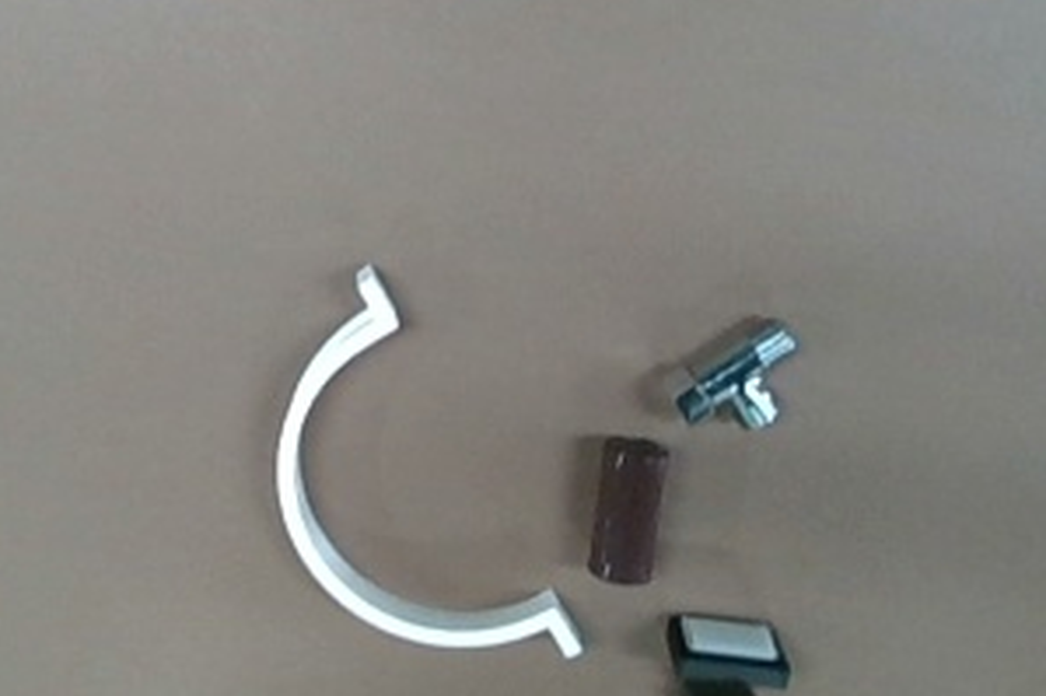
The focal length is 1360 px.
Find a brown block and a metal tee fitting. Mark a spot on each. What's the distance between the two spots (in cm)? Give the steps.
Brown block: at (624, 508), depth ~ 60.2 cm
Metal tee fitting: at (746, 382), depth ~ 59.5 cm
Offset in the image plane ~ 7.7 cm
Depth offset = 60.2 - 59.5 = 0.7 cm
Total distance = sqrt(offset in the image plane**2 + depth offset**2) = sqrt(7.7**2 + 0.7**2) = 7.7 cm
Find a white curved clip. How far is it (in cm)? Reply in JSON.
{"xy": [309, 540], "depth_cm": 61.4}
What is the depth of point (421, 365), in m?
0.621
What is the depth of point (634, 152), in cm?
60.1
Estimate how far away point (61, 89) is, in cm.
60.9
